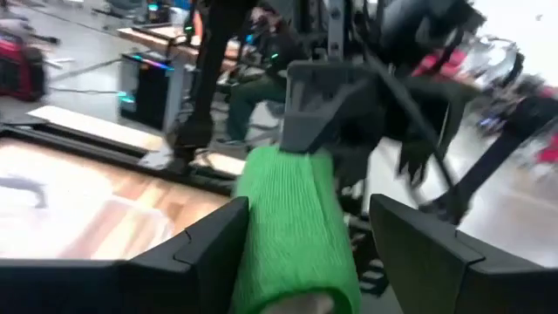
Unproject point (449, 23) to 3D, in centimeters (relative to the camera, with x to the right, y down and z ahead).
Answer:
(13.1, -10.6, 21.7)

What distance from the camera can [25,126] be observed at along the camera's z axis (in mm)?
626

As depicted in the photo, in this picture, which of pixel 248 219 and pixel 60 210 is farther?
pixel 60 210

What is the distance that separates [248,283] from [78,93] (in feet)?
10.006

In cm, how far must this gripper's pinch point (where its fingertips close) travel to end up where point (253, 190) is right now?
2.4

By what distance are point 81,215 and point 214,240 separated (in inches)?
21.23

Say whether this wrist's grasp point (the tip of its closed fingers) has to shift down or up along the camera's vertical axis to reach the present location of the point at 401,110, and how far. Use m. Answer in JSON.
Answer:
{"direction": "up", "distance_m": 0.054}

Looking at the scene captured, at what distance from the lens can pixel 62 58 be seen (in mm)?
2972

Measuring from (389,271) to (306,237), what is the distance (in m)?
0.029

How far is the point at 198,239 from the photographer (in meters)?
0.069

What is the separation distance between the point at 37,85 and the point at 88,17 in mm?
2522

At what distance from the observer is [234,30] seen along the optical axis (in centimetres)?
48.9

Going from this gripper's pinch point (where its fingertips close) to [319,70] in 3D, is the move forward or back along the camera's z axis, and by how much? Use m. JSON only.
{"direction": "forward", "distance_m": 0.069}

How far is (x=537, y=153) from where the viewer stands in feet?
14.518

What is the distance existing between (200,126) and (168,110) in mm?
1728

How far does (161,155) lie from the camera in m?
0.676

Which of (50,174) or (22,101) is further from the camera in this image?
(22,101)

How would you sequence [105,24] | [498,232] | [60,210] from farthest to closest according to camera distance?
[105,24], [498,232], [60,210]

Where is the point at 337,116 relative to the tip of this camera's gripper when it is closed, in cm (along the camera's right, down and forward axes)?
(2.5, -4.5, 6.3)

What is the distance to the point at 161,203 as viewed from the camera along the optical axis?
0.573 metres

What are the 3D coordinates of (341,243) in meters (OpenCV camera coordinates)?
(0.021, 0.029, 0.095)

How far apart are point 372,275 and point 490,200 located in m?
3.337

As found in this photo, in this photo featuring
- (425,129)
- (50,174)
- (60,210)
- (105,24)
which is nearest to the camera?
(425,129)

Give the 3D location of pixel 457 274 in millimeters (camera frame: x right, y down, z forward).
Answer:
(38, 25, 60)

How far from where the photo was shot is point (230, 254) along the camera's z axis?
8.1cm

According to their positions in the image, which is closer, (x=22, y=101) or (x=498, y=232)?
(x=22, y=101)

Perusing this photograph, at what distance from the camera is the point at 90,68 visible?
3.011 meters
